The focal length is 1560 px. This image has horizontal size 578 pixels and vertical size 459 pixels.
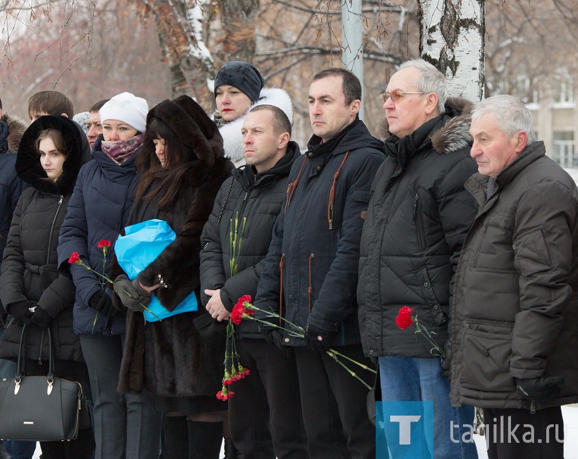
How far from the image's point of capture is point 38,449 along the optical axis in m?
12.1

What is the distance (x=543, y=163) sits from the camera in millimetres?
6293

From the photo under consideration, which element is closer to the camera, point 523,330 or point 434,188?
point 523,330

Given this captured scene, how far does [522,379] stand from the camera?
5.88 m

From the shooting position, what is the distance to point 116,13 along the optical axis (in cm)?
2466

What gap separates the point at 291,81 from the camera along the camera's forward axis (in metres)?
33.4

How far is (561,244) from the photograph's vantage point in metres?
5.89

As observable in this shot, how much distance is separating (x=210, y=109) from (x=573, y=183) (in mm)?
13376

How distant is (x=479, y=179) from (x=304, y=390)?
1.77 m

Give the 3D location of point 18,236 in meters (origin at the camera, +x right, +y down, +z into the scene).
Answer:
(-1.72, 0.04, 9.94)

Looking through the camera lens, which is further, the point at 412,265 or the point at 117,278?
the point at 117,278

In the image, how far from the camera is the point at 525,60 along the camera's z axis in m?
41.6

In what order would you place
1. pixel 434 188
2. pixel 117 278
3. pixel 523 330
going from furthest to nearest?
pixel 117 278
pixel 434 188
pixel 523 330

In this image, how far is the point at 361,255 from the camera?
7.29 metres

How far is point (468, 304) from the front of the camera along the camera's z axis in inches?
249

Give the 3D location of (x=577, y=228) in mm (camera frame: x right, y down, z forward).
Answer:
(1121, -4, 6070)

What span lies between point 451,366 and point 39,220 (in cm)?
403

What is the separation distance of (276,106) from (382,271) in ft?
7.26

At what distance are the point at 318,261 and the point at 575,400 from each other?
186 cm

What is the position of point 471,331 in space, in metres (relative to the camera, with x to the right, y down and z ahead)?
(0.74, 0.41, 6.30)

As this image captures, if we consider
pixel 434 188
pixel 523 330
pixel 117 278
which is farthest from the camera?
pixel 117 278

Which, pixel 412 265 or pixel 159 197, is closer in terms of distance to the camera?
pixel 412 265

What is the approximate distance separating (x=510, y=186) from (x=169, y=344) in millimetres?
3215
